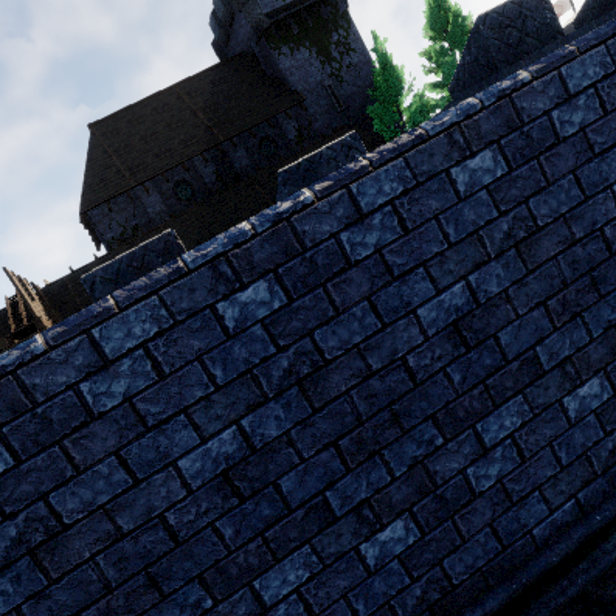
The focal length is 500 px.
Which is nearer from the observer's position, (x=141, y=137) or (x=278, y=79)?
(x=141, y=137)

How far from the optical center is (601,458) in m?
3.05

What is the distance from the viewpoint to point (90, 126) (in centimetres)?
3234

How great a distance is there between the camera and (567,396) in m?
3.01

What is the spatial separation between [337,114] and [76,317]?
34.2m

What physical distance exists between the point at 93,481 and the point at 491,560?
225cm

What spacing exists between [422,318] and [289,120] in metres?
32.3

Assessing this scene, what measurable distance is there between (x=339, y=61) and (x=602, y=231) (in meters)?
34.7

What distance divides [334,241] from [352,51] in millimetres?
35946

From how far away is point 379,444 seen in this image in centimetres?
264

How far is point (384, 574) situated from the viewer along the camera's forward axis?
258 centimetres

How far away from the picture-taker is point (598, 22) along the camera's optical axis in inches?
320

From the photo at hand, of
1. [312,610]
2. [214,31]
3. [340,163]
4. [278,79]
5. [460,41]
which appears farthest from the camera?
[214,31]

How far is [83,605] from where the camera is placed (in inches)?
84.2

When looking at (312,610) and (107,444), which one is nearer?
(107,444)

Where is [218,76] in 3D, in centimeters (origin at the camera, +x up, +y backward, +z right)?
(1482, -3459, -601)

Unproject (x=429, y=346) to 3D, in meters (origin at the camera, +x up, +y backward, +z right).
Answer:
(-0.23, -2.78, 0.66)

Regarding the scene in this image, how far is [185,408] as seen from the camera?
2.37m

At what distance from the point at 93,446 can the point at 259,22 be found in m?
35.3

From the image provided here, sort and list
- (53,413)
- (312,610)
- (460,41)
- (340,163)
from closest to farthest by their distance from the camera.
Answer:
(53,413) < (312,610) < (340,163) < (460,41)

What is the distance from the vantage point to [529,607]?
9.63 feet

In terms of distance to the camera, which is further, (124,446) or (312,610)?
(312,610)

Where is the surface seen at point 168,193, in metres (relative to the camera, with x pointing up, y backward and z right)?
(6.67, -30.48, -8.42)
